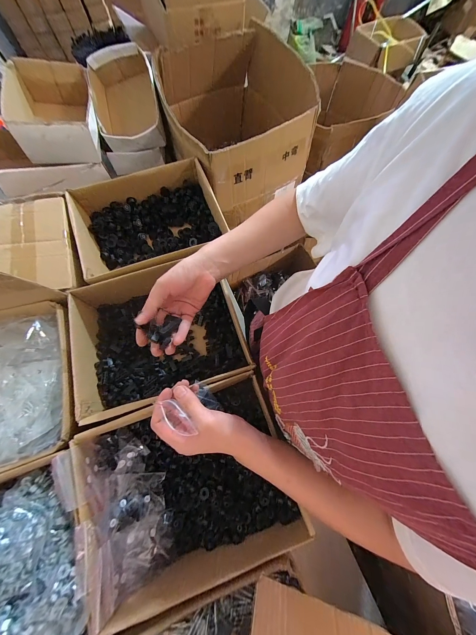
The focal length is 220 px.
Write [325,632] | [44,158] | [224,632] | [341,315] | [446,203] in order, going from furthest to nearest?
1. [44,158]
2. [224,632]
3. [325,632]
4. [341,315]
5. [446,203]

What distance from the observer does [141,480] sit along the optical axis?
395 millimetres

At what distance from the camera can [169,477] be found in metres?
0.405

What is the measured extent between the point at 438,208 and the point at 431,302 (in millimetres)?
61

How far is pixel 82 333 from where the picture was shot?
440 millimetres

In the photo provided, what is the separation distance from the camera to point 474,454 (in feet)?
0.462

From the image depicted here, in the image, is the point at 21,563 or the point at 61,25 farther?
the point at 61,25

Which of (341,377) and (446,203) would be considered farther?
(341,377)

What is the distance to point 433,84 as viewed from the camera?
0.555ft

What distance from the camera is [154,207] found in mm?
590

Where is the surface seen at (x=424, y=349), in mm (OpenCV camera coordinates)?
(130, 22, 155)

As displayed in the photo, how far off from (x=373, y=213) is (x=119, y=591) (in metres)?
0.572

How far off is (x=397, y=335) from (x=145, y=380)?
0.445m

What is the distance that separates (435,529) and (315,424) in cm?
11.1

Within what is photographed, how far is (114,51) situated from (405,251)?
2.916 feet

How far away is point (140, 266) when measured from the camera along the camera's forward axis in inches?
17.72

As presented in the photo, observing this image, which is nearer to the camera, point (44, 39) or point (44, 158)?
point (44, 158)

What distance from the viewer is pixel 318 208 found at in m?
0.314

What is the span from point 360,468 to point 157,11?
127.8cm

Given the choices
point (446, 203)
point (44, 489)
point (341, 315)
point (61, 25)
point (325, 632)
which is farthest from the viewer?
point (61, 25)

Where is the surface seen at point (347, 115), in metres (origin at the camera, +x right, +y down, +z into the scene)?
(0.524, -0.965, 1.062)

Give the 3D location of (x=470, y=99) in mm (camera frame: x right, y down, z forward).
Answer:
(143, -134, 137)

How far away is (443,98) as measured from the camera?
152 mm
